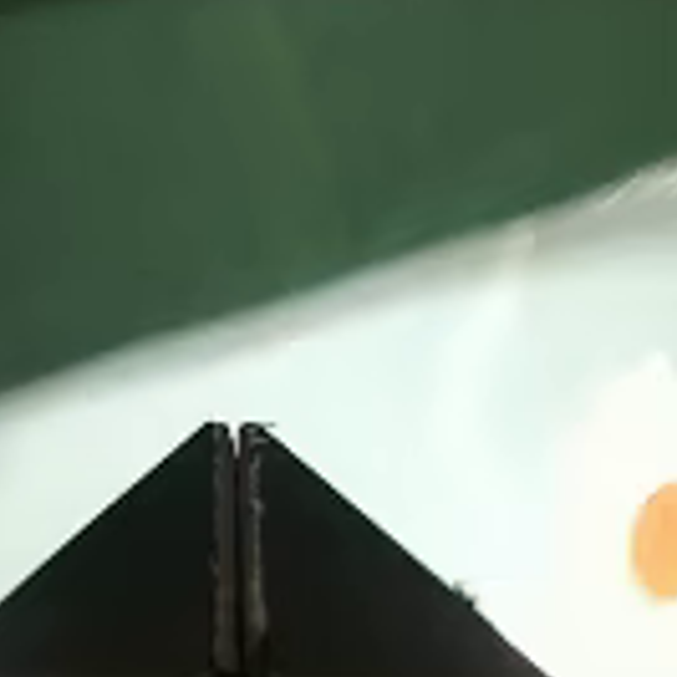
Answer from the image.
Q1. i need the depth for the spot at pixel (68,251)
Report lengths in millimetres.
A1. about 277 millimeters

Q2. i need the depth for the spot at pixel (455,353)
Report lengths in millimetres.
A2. about 346 millimeters

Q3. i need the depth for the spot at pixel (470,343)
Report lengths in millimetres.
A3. about 349 millimeters

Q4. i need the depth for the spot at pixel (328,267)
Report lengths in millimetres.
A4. about 318 millimeters

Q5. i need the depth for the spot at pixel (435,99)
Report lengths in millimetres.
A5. about 332 millimeters

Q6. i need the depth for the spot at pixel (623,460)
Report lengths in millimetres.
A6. about 387 millimeters

